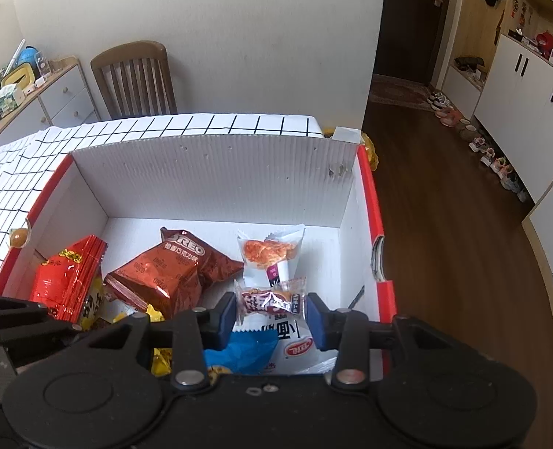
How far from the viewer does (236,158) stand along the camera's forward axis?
0.215 metres

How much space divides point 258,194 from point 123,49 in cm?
104.0

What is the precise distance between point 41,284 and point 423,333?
9.19 inches

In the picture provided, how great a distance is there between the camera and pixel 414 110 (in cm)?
188.9

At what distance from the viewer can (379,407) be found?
4.4 cm

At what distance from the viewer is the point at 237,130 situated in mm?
382

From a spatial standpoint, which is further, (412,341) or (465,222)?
(465,222)

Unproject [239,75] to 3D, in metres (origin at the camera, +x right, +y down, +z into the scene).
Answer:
(-0.143, -0.587, 0.959)

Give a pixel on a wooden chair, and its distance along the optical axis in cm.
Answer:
[134, 81], 92.5 cm

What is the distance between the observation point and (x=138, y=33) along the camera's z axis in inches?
30.52

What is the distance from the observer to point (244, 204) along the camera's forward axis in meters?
0.256

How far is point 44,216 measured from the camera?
6.87 inches

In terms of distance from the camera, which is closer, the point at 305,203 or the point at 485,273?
the point at 305,203

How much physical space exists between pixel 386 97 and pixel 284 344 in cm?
229.6

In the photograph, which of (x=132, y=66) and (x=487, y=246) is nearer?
(x=132, y=66)

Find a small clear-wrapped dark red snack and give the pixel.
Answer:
(270, 300)

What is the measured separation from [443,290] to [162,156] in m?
1.160

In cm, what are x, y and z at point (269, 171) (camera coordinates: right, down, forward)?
(-0.6, -4.4, 22.3)

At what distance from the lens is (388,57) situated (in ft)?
6.664
